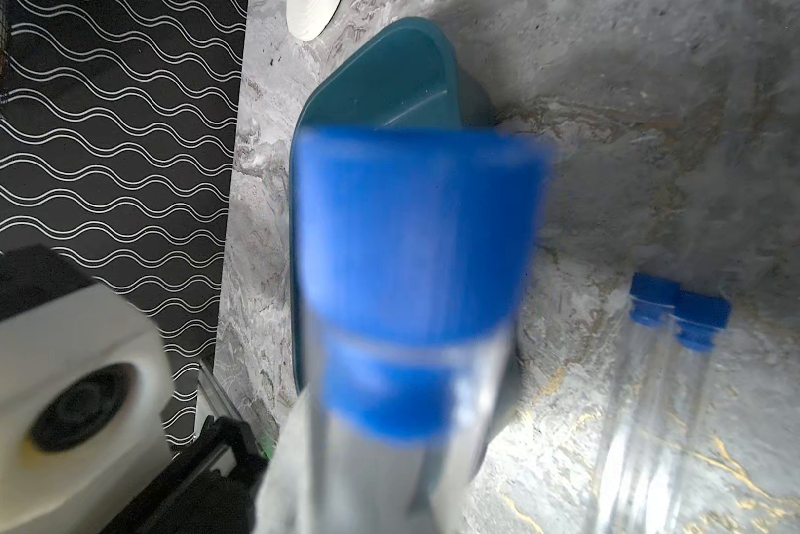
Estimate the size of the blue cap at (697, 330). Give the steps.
Actual size ≈ 2.1 cm
Opposite edges: (694, 350), (705, 295)
Size in pixels = sqrt((705 - 694)^2 + (350 - 295)^2) = 56 px
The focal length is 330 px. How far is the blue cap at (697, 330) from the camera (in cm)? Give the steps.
Depth = focal length * actual size / size in pixels = 330 * 2.1 / 56 = 12.4 cm
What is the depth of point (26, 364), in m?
0.061
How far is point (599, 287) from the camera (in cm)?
16.7
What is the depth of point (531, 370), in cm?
18.9
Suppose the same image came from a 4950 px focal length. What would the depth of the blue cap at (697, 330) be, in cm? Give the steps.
Depth = focal length * actual size / size in pixels = 4950 * 2.1 / 56 = 185.6 cm
